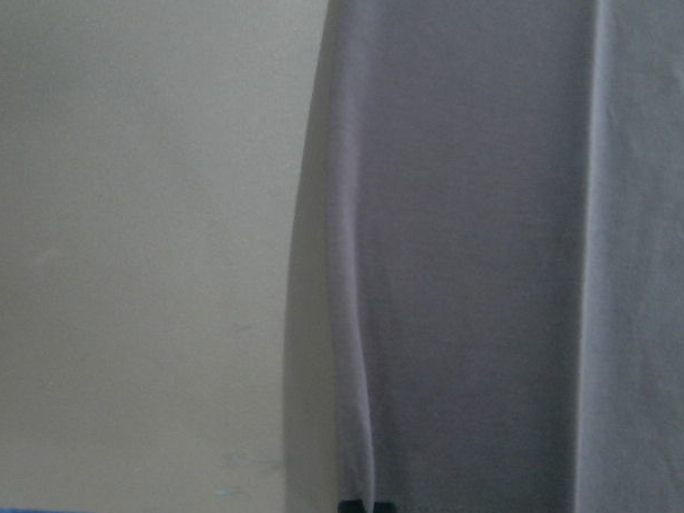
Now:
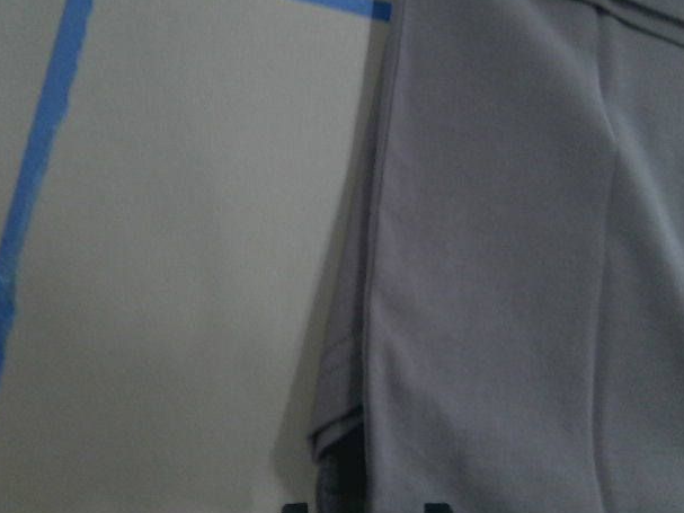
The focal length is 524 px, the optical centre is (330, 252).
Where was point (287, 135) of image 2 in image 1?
out of view
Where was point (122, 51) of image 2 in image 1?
out of view
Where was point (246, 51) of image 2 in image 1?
out of view
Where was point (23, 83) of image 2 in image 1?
out of view
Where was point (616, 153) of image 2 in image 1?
out of view
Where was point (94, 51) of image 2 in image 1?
out of view
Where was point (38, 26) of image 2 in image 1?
out of view
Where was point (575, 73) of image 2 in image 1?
out of view
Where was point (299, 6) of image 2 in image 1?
out of view
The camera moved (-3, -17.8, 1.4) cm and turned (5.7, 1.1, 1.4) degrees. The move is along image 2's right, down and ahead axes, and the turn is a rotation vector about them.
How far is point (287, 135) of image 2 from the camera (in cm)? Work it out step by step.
Same point in image 1: out of view, so can't triangulate
Depth by eye ≈ 20.6 cm
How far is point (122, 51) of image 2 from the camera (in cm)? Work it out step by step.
Same point in image 1: out of view, so can't triangulate
Depth by eye ≈ 19.7 cm
